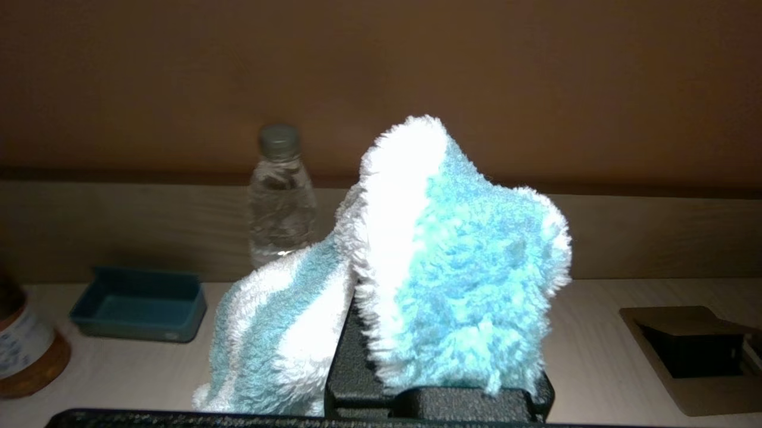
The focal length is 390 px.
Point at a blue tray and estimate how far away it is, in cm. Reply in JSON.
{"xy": [144, 305], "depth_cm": 42.6}
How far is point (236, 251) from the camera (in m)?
0.433
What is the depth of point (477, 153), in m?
0.397
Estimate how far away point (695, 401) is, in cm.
41.8
